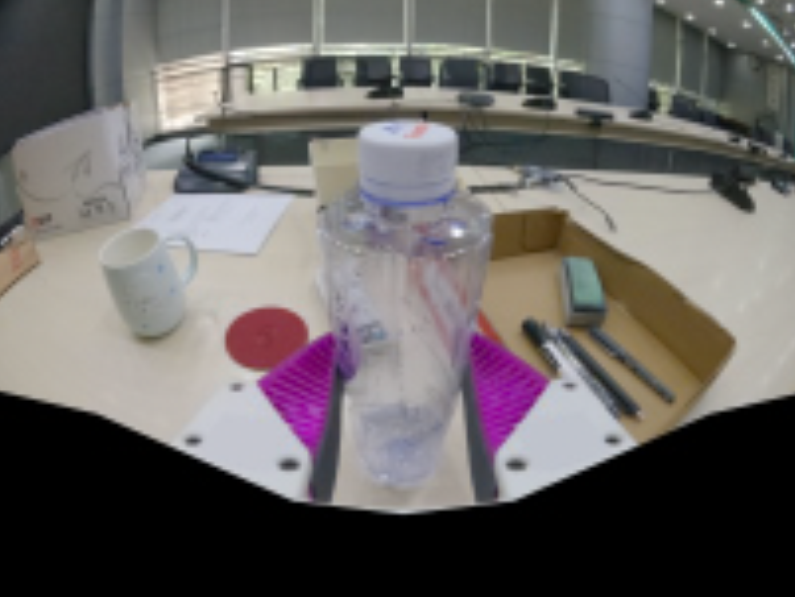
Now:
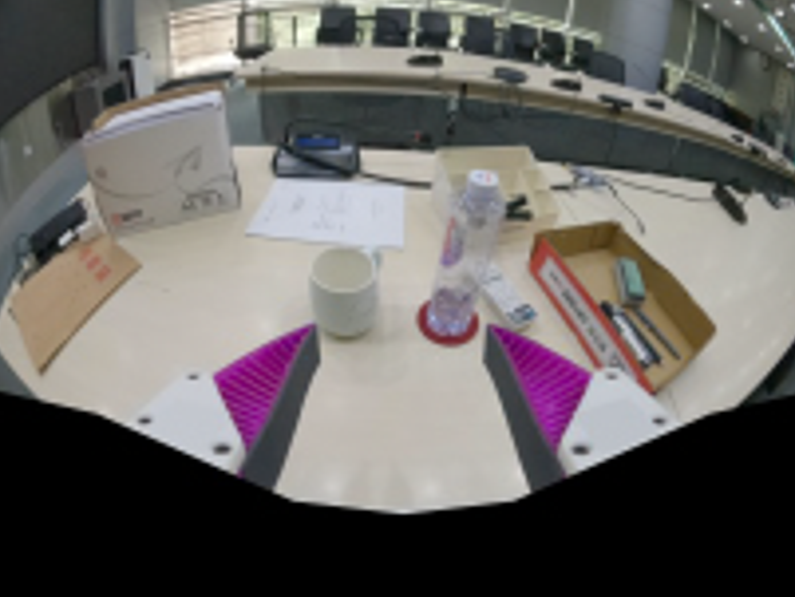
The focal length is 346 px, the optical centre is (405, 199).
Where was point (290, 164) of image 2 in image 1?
[191, 180]
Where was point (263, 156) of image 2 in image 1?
[171, 176]
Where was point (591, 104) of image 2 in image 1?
[567, 121]
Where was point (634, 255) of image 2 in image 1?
[591, 251]
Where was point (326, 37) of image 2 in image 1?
[305, 87]
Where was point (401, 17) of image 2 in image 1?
[381, 65]
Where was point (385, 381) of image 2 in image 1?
[161, 393]
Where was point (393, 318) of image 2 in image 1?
[203, 326]
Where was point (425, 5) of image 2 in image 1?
[405, 51]
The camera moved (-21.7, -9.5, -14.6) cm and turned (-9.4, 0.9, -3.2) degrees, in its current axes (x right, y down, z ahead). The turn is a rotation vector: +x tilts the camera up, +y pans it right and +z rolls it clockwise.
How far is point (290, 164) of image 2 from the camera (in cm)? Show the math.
Same point in image 1: (191, 180)
Lens distortion: too large to triangulate
Depth by eye ≈ 77.8 cm
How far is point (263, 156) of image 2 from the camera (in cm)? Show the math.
Same point in image 1: (171, 176)
Lens distortion: too large to triangulate
Depth by eye ≈ 84.8 cm
